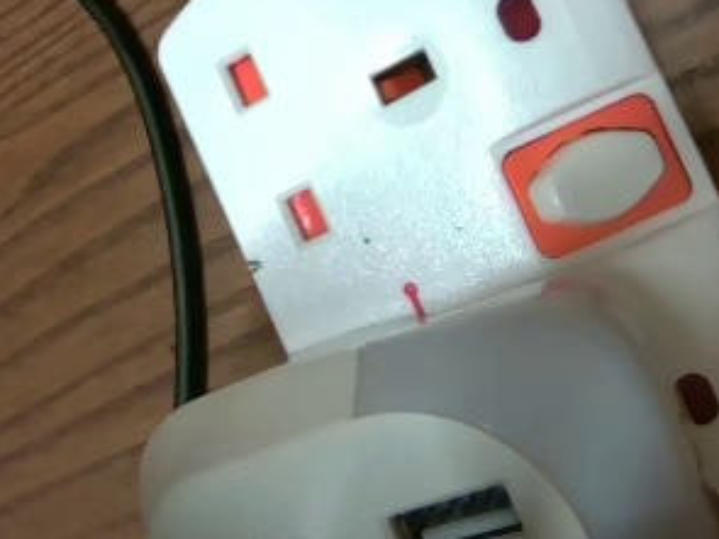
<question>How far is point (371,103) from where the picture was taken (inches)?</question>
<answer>roughly 4.4 in</answer>
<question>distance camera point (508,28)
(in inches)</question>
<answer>roughly 4.1 in</answer>
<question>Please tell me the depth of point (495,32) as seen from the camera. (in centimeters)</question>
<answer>roughly 10.4 cm</answer>
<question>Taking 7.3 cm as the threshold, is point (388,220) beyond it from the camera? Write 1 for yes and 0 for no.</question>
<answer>1</answer>
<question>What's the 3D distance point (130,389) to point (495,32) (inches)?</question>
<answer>roughly 4.2 in</answer>
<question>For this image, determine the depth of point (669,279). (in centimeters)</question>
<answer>roughly 10.3 cm</answer>
